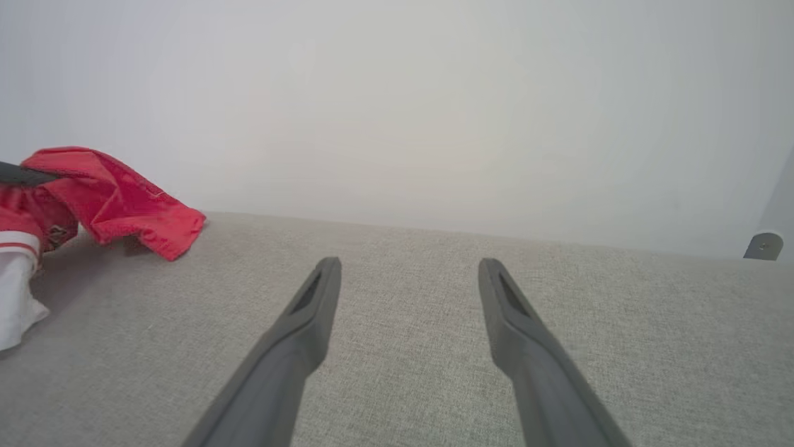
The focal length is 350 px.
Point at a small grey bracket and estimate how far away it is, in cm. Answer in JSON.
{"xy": [764, 244], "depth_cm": 41.7}
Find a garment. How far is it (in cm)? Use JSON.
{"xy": [117, 200], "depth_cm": 33.7}
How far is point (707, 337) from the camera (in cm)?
20.2
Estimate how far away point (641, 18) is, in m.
0.345
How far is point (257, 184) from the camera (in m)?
0.605
